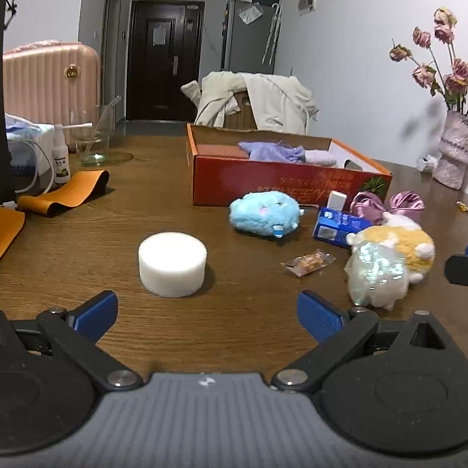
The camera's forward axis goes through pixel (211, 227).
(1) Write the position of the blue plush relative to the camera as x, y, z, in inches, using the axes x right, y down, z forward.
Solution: (2.5, -0.4, 12.8)
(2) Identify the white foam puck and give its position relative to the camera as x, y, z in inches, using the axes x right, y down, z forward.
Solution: (-1.2, 1.3, 9.2)
